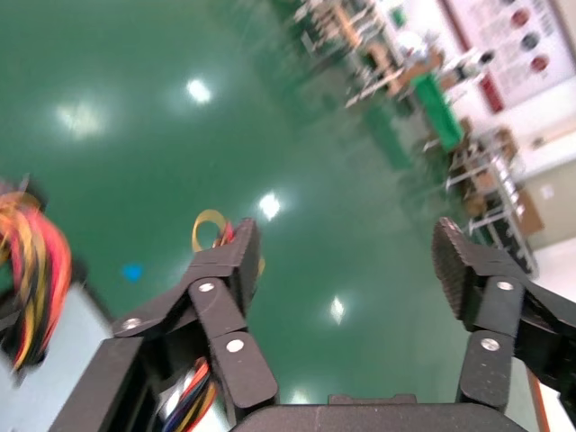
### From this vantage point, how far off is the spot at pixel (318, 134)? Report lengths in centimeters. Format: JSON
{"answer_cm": 327.0}

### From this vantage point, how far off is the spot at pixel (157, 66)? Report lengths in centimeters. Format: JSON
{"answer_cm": 201.0}

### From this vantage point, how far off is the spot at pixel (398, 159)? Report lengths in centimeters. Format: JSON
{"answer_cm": 497.8}

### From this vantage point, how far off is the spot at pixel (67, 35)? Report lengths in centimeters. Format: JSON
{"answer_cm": 164.8}

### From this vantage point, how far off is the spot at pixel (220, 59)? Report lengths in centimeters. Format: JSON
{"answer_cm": 249.0}

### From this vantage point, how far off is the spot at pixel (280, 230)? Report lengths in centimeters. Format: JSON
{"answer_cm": 232.3}

